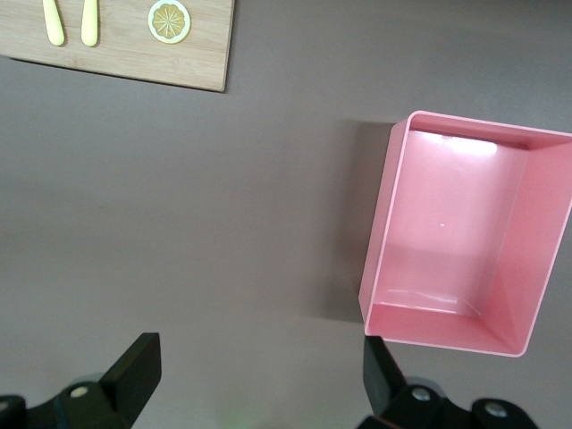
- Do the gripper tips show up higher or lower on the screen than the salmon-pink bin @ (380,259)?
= lower
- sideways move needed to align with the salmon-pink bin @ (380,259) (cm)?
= 13.9 to the right
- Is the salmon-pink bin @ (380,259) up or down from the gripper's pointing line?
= down
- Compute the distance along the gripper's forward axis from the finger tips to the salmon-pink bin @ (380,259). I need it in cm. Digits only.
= 30.4
